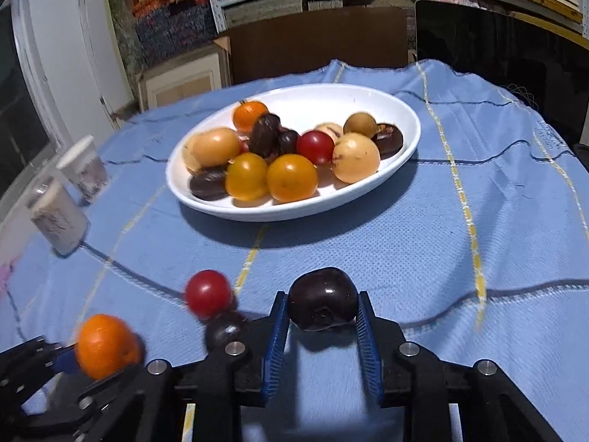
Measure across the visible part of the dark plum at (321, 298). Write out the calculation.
Real size ≈ 2.7 cm
Edges: (315, 270), (329, 329)
Size in the image = √((329 − 315)² + (329 − 270)²) = 61 px
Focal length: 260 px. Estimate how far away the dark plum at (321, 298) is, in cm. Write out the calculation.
Distance = focal length × real size ÷ size in the image = 260 × 2.7 ÷ 61 = 11.5 cm
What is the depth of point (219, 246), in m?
0.19
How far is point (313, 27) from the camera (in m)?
0.91
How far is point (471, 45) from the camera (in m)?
1.86
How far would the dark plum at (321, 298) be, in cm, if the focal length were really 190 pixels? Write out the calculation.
Distance = focal length × real size ÷ size in the image = 190 × 2.7 ÷ 61 = 8.4 cm
